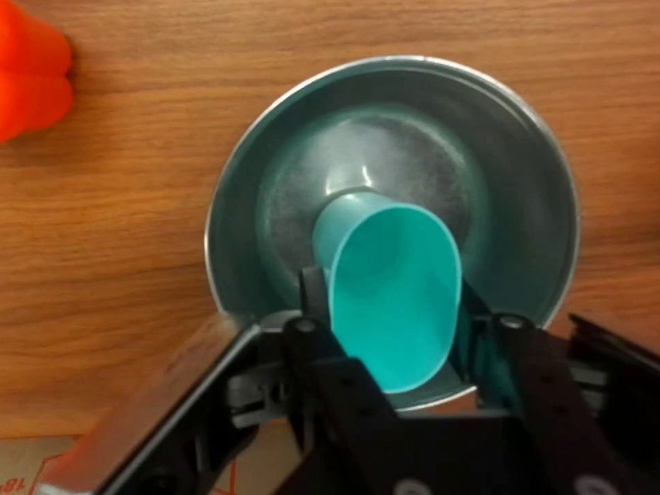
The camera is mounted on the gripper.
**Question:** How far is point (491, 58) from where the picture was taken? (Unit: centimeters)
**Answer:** About 20 cm.

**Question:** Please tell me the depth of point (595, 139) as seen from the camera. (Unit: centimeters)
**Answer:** Depth: 21 cm.

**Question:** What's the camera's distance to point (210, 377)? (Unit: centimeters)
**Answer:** About 10 cm from the camera.

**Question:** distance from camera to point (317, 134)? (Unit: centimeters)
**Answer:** It's roughly 20 cm from the lens.

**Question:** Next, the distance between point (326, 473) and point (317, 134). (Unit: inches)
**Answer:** About 6 in.

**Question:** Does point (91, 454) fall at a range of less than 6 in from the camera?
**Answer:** Yes.

